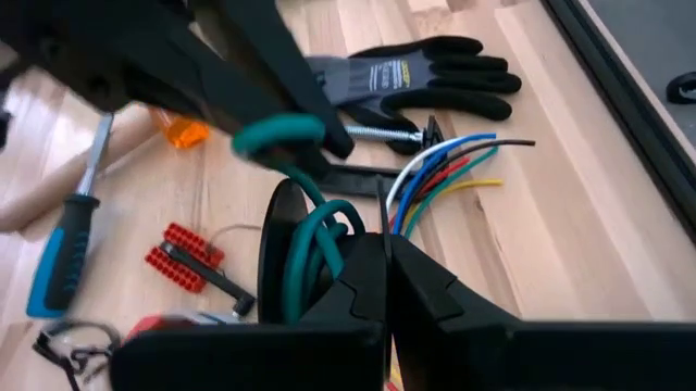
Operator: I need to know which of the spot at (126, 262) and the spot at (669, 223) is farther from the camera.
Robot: The spot at (126, 262) is farther.
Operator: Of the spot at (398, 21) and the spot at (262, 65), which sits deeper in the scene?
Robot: The farther one is the spot at (398, 21).
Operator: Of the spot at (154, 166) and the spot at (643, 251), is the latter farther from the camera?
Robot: no
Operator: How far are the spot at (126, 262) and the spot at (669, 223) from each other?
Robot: Approximately 49.3 centimeters.
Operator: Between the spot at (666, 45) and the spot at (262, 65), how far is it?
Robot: approx 172.4 centimeters
